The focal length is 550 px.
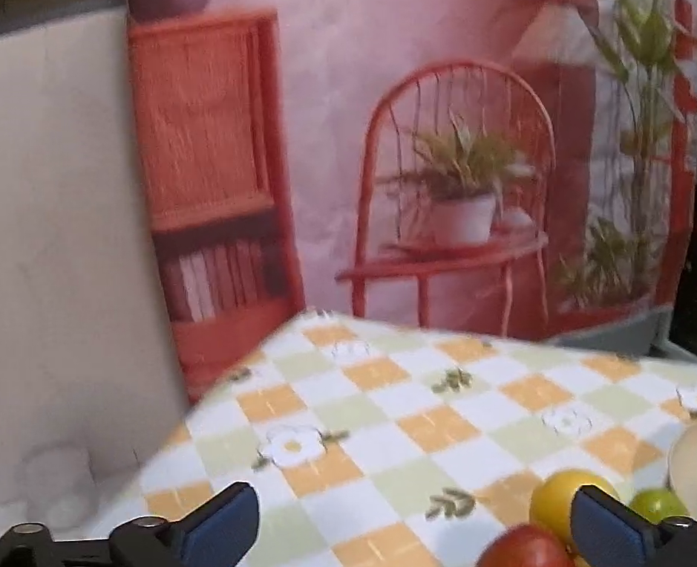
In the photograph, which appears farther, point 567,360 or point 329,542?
point 567,360

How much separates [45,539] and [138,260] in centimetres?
106.7

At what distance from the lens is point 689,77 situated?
1.108 meters

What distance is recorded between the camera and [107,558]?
0.283ft

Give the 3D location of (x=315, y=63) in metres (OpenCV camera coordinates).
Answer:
(-0.055, -0.334, 0.800)

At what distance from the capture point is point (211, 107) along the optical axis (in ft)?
2.491

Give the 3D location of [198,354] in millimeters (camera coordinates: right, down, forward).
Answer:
(-241, 107, 863)

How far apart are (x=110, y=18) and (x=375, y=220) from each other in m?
0.653

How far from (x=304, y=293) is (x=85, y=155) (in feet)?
1.725

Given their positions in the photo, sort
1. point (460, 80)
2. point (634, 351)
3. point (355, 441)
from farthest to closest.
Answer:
point (634, 351)
point (460, 80)
point (355, 441)

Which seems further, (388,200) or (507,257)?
(507,257)

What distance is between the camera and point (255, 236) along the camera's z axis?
84.7cm

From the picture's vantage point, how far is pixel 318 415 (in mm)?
493

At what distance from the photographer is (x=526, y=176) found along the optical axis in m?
1.021

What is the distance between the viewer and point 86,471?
109.5 cm

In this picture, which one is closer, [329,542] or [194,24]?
[329,542]

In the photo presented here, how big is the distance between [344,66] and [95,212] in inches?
22.12

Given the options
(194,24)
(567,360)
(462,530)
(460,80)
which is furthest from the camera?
(460,80)

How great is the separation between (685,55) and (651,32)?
144 millimetres

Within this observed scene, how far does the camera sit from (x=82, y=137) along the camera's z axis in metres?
0.970

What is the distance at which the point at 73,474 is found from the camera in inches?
42.46

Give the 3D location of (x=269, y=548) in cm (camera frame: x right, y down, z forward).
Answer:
(-5.7, 17.6, 34.5)

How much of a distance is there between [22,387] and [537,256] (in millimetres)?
1128
